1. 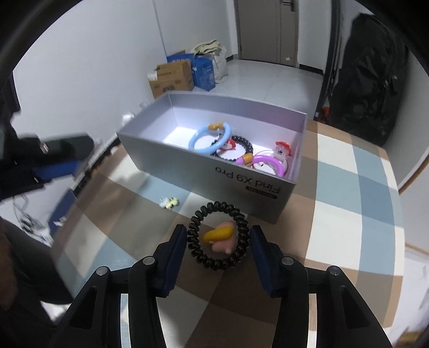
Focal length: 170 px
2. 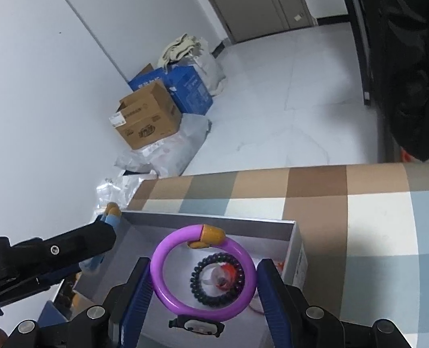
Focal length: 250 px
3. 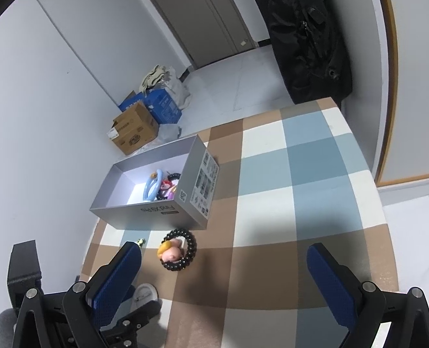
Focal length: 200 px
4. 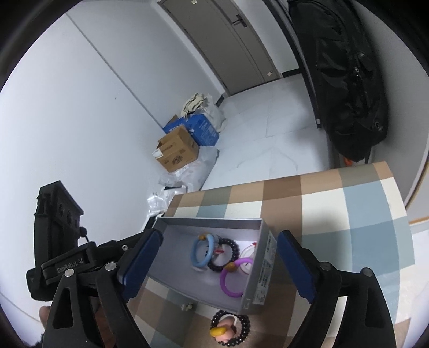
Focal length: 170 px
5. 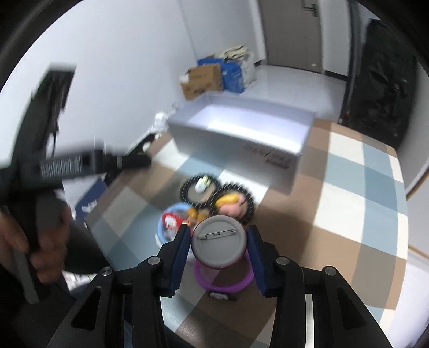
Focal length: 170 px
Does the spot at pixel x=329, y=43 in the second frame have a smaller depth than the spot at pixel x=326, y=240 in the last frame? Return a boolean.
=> False
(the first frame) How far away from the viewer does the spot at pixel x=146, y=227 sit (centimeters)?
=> 15.0 centimetres
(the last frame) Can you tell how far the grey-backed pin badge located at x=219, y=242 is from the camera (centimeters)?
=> 10.8 centimetres
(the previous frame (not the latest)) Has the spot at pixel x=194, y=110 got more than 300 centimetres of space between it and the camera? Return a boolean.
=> False
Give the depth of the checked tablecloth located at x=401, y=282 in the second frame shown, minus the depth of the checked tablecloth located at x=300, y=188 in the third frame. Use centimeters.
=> -6.2 centimetres
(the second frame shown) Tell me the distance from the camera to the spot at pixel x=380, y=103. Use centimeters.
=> 40.6 centimetres
